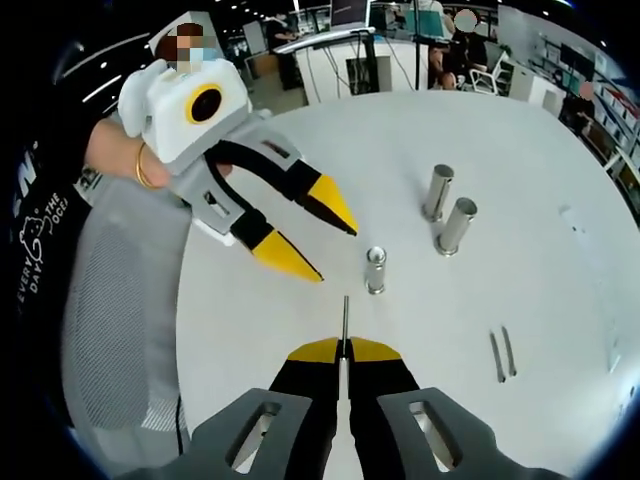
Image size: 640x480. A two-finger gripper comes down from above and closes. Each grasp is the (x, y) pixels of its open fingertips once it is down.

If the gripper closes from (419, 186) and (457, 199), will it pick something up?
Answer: Yes

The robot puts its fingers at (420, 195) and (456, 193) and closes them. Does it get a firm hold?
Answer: Yes

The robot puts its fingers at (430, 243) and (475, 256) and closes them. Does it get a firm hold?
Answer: No

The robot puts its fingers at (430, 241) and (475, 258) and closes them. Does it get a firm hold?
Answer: No

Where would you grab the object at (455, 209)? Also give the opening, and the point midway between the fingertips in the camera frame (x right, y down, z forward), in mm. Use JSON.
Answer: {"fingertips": [[436, 216], [475, 239]], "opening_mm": 43, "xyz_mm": [111, -15, 169]}

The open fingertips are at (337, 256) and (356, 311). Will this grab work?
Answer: No

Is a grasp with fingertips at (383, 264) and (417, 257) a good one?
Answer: No

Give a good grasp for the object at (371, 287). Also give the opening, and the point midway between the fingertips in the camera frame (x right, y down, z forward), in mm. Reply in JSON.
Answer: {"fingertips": [[359, 264], [392, 281]], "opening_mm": 30, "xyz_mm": [33, 22, 161]}

